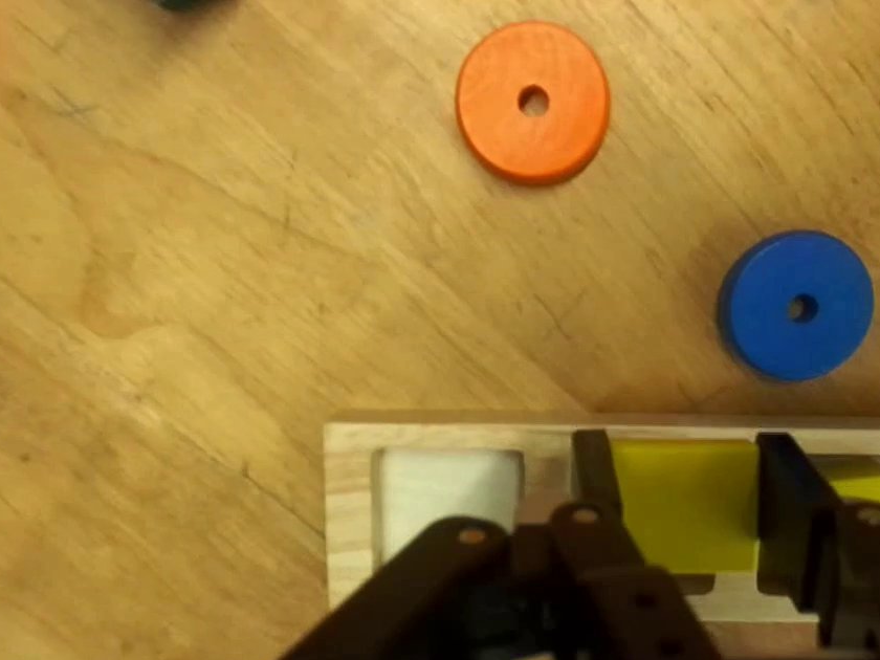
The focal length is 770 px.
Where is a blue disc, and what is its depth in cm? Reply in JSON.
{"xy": [797, 289], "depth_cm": 19.0}
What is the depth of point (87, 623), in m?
0.213
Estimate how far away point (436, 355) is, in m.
0.202
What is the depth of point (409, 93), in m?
0.190
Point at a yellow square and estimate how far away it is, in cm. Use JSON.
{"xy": [685, 478], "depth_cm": 16.5}
